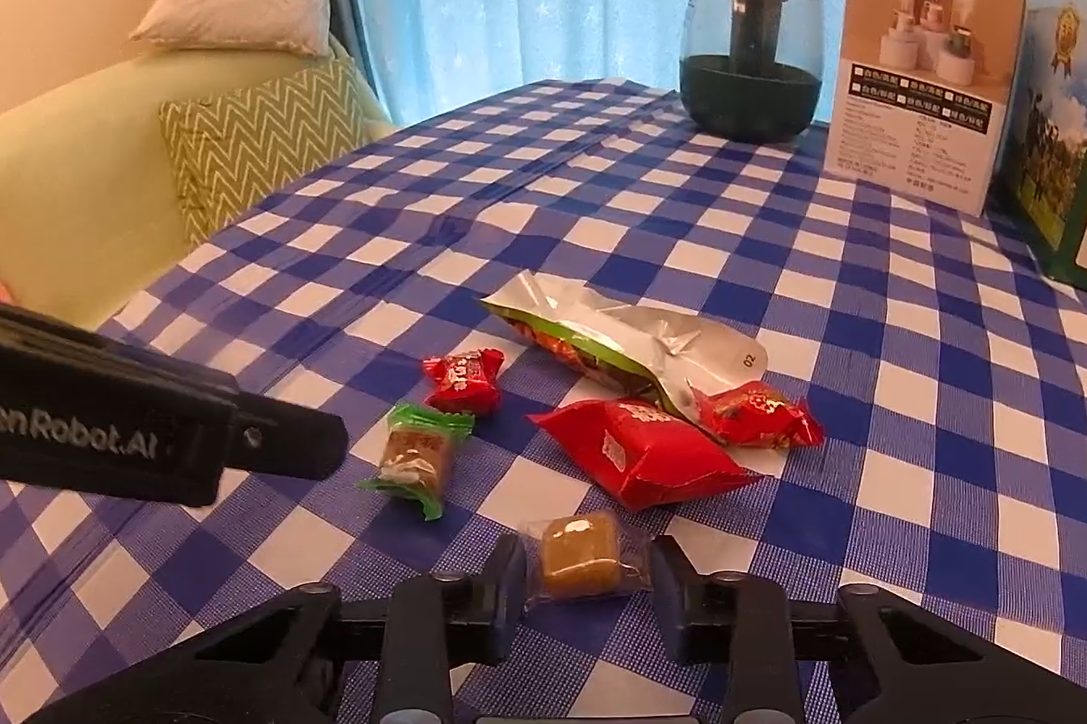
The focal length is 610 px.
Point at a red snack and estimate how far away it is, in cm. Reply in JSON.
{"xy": [648, 458], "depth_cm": 16.4}
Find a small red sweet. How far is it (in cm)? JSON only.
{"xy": [751, 413], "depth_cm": 19.4}
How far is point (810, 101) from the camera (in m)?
0.44
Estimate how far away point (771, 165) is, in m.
0.42
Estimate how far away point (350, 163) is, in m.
0.43
